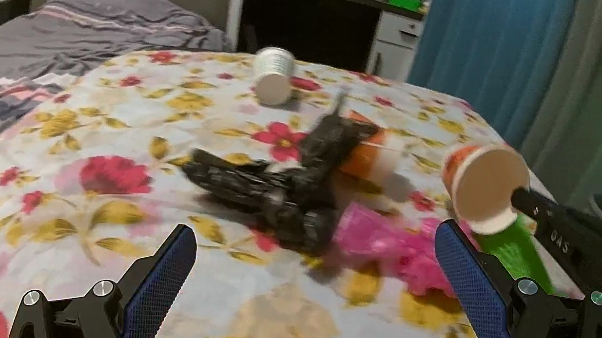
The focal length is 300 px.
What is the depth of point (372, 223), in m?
0.207
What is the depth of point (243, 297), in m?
0.169
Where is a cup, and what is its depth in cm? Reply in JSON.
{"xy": [274, 64], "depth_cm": 41.3}
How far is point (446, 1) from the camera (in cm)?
110.1
